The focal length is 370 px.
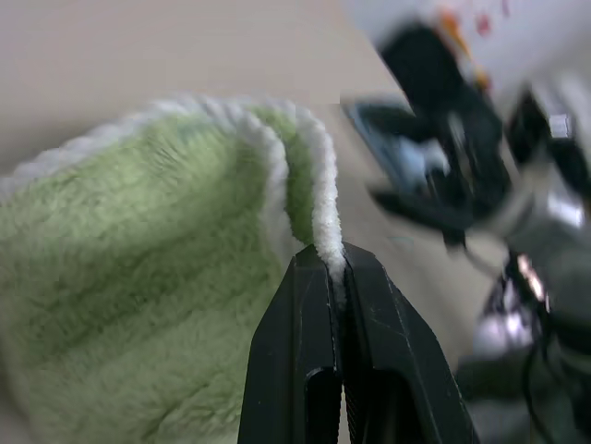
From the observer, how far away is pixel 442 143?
0.259 metres

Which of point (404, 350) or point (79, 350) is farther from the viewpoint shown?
point (79, 350)

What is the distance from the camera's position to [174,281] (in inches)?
4.99

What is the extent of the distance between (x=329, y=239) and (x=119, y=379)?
0.084 m

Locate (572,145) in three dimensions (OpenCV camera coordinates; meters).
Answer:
(0.154, -0.043, 0.202)

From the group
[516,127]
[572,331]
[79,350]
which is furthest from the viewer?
[572,331]

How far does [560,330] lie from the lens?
1.066 ft

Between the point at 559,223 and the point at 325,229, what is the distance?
0.259m

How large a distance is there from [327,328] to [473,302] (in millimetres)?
447

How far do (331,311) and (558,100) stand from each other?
0.214m

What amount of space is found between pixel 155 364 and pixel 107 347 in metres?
0.017

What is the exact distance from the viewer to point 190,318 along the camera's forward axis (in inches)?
4.86

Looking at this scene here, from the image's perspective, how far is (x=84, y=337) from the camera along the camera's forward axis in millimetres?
118

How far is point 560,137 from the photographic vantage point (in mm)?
201

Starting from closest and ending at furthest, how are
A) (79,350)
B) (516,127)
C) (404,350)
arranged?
(404,350)
(79,350)
(516,127)

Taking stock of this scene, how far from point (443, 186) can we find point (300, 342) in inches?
8.52

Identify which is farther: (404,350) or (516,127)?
(516,127)

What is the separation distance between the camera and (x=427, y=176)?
0.843 ft

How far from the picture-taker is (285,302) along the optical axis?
69mm

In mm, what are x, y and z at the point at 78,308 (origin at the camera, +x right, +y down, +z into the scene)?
(-72, 28, 119)

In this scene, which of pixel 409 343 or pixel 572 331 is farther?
pixel 572 331

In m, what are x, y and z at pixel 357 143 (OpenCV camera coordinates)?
(0.075, -0.098, 0.454)

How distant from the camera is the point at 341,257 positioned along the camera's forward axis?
0.080 m
